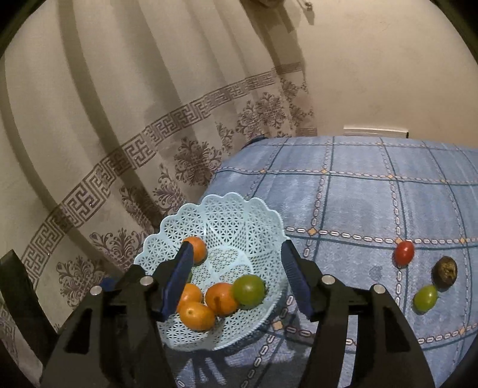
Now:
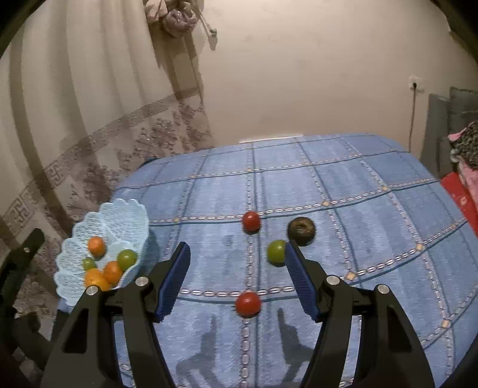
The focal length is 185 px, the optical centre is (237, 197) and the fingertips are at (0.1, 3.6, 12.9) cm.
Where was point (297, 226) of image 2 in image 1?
[445, 270]
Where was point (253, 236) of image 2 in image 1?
[401, 272]
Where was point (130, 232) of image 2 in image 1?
[244, 238]
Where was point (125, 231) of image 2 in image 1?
[235, 234]
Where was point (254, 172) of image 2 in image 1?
[396, 180]
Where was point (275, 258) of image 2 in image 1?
[423, 308]
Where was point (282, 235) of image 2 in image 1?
[427, 274]
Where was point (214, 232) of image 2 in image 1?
[361, 260]
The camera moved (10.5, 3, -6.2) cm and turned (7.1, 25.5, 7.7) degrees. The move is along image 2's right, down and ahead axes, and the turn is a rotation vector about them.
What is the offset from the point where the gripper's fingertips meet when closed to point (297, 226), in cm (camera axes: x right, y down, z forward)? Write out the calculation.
Same point in image 1: (445, 270)
Lens distortion: too large to triangulate
Depth ≈ 22.7 cm
Right of the camera ≈ 7.7 cm
Down from the camera ≈ 3.8 cm
Offset = (right, down, depth) − fingertips = (7.7, 3.8, 22.7) − (0.1, 3.6, 12.9) = (7.6, 0.2, 9.8) cm
Between the fingers? no
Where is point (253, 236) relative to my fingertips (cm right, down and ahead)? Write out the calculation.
Same point in image 1: (401, 272)
Lens distortion: too large to triangulate
Depth ≈ 25.5 cm
Right of the camera ≈ 2.3 cm
Down from the camera ≈ 5.6 cm
Offset = (right, down, depth) − fingertips = (2.3, 5.6, 25.5) − (0.1, 3.6, 12.9) = (2.2, 2.0, 12.6) cm
Between the fingers? no
